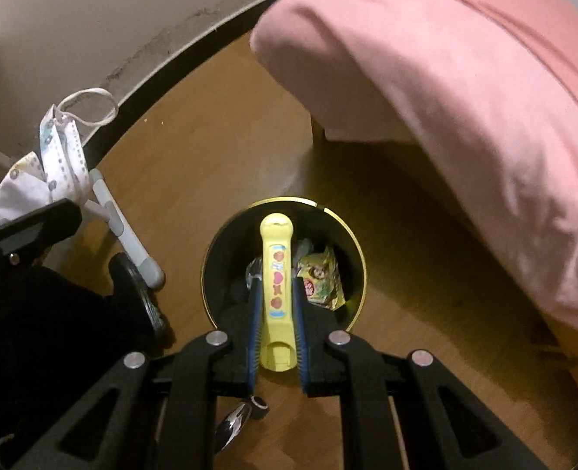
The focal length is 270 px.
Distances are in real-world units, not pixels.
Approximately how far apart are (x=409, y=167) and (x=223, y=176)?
0.48 meters

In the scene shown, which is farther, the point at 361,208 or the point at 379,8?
the point at 361,208

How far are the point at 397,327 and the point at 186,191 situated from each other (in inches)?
26.01

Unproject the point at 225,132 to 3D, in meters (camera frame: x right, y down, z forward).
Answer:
(-0.187, -0.307, 0.740)

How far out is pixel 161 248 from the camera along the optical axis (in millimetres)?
676

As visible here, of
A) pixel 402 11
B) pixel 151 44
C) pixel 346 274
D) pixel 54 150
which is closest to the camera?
pixel 54 150

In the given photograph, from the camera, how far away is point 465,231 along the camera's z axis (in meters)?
0.60

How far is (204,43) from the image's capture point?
0.77 meters

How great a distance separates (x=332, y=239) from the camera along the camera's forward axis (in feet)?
1.57

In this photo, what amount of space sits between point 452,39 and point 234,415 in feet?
2.57

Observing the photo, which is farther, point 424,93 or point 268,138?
point 268,138

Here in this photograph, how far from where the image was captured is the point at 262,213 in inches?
16.88

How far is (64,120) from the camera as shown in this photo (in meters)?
0.10

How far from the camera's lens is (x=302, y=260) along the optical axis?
1.804 ft

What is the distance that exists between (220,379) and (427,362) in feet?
0.20

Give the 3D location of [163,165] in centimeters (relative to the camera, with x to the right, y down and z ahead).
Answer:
(-38.6, -21.1, 73.7)

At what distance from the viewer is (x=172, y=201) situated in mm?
704

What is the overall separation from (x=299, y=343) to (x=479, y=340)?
72.1 cm

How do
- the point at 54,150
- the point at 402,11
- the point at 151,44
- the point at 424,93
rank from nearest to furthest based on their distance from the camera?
the point at 54,150 → the point at 424,93 → the point at 402,11 → the point at 151,44

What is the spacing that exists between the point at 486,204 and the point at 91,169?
1126mm

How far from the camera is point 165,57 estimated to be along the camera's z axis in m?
0.71

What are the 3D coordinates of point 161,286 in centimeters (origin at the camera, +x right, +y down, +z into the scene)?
(-34.2, 14.2, 65.0)
